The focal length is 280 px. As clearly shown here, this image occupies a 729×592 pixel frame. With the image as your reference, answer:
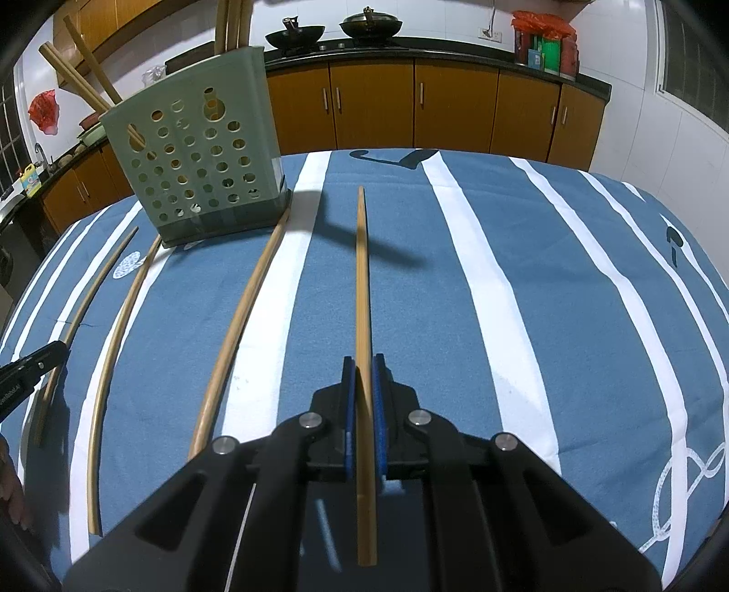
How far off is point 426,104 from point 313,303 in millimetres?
1337

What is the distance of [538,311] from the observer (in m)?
0.150

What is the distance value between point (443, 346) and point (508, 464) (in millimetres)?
86

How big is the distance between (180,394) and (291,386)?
0.069 meters

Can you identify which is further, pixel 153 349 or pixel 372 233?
pixel 372 233

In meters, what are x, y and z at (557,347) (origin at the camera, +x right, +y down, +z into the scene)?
(0.113, 0.029, 0.132)

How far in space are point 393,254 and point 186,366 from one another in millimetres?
151

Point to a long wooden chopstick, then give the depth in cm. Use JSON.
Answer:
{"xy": [362, 283], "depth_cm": 16.9}

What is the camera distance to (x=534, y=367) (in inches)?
4.97

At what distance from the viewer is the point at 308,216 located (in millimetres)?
223

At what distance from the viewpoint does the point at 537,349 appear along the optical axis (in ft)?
0.436

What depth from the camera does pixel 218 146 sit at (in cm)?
15.9

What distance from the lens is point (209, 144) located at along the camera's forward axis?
6.12 inches

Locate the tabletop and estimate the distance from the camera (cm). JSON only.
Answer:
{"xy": [456, 296], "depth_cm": 16.1}

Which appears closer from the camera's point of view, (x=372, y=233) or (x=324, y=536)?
(x=324, y=536)

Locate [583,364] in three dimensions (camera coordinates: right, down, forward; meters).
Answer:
(0.129, 0.040, 0.122)

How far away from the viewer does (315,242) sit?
201mm

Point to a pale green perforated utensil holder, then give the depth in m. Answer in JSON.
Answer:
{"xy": [196, 150], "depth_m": 0.157}

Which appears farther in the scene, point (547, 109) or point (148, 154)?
point (547, 109)

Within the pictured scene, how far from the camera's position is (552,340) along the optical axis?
0.135 meters
